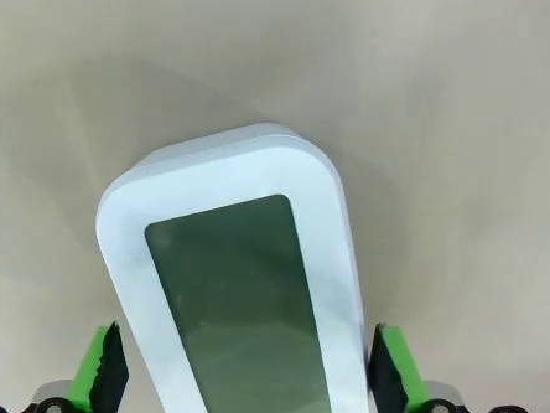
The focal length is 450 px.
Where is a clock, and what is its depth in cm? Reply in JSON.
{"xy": [239, 309], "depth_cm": 11.5}
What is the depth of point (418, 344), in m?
0.158
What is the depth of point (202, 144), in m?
0.131
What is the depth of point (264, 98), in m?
0.138
